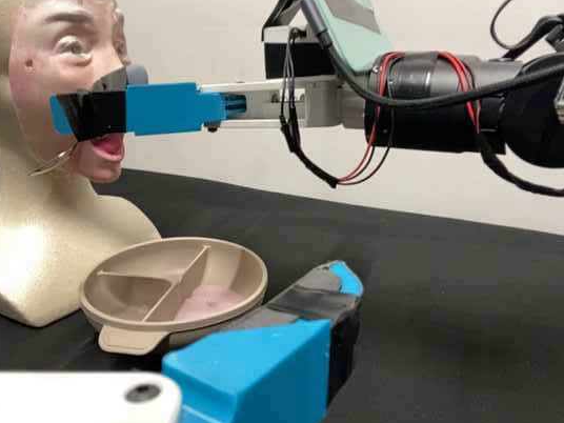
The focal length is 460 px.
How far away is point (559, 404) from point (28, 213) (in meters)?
0.58

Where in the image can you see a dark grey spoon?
(133,76)

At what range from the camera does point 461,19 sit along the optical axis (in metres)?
0.76

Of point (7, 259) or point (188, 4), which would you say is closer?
point (7, 259)

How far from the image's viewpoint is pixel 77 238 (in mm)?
567

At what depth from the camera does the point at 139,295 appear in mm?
528

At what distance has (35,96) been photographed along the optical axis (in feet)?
1.45

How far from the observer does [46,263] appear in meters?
0.53

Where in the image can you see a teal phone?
(337, 9)

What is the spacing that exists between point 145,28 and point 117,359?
782mm

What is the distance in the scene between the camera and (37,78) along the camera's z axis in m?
0.43

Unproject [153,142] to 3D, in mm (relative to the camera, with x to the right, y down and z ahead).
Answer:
(-305, -163, 1097)

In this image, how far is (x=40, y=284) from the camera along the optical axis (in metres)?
0.53

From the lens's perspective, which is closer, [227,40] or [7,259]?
[7,259]

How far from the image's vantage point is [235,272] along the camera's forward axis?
0.57 metres

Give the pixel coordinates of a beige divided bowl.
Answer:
(248, 263)

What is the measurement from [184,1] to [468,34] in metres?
0.55

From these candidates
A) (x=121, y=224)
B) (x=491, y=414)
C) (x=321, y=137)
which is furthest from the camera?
(x=321, y=137)

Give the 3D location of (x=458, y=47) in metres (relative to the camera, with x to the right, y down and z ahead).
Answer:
(0.288, -0.268, 0.770)

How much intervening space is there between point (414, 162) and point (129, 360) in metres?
0.60
